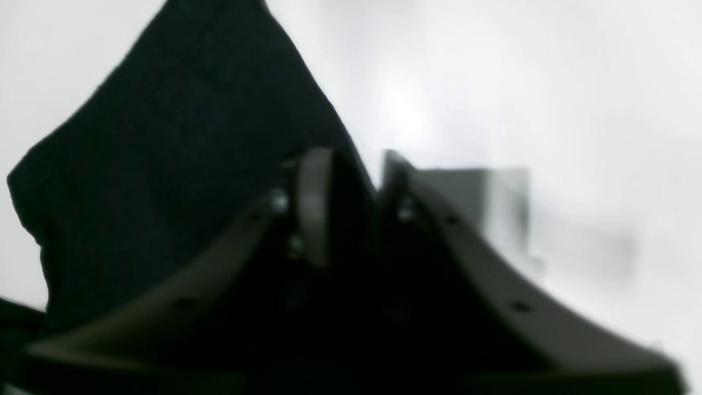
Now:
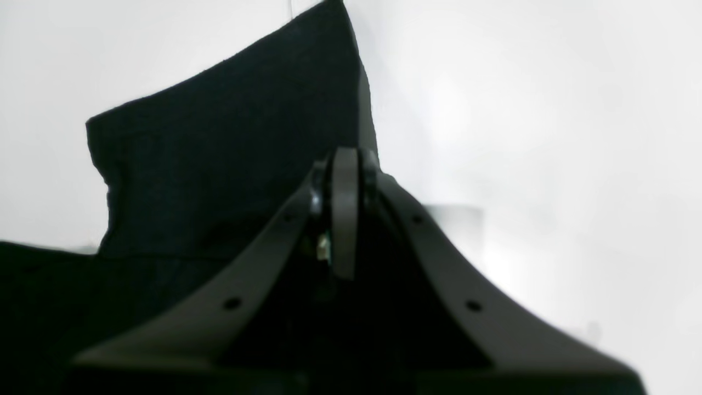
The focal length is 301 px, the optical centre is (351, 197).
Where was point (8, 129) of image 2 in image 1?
out of view
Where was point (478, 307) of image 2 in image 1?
on the gripper
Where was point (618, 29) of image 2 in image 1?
out of view
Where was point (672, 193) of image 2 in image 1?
out of view
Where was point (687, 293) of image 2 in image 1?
out of view
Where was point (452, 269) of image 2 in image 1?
on the gripper
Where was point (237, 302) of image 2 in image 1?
on the gripper
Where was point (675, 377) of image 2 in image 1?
out of view
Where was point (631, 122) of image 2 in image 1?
out of view
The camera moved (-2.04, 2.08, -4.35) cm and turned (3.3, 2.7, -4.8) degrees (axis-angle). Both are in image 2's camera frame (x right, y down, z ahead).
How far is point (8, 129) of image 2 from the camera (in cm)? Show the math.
In image 1: out of view, so can't triangulate
Depth ≈ 22.6 cm
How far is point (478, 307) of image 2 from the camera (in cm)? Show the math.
In image 1: it moves with the camera, so can't triangulate
Depth ≈ 5.8 cm
